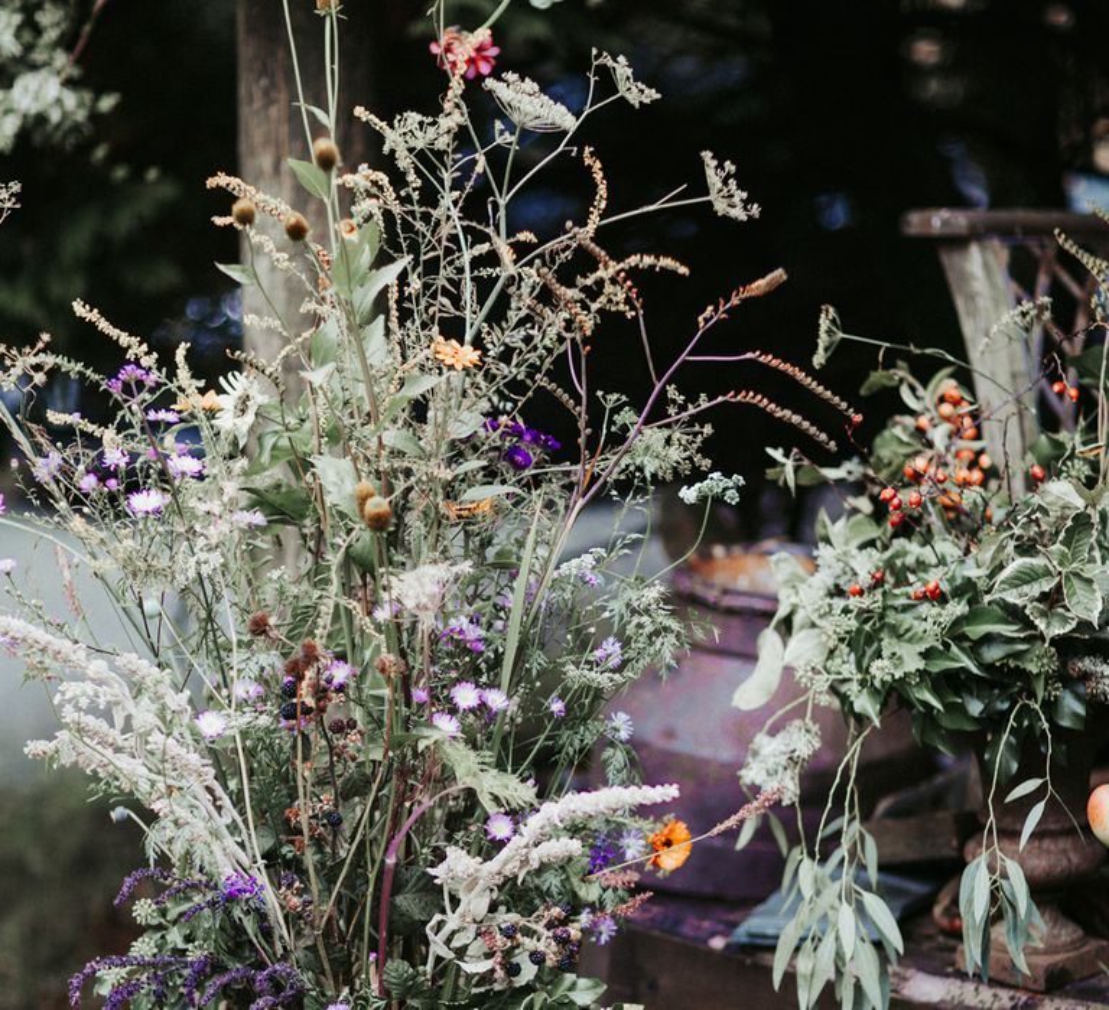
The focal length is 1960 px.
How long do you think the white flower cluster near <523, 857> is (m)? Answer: My estimate is 0.16 m.
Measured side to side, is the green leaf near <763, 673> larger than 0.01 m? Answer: yes
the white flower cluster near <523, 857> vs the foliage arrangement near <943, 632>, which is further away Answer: The foliage arrangement is deeper.
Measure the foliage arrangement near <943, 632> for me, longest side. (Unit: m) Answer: Roughly 0.61 m.
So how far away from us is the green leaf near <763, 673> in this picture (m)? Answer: Maybe 1.60 m.
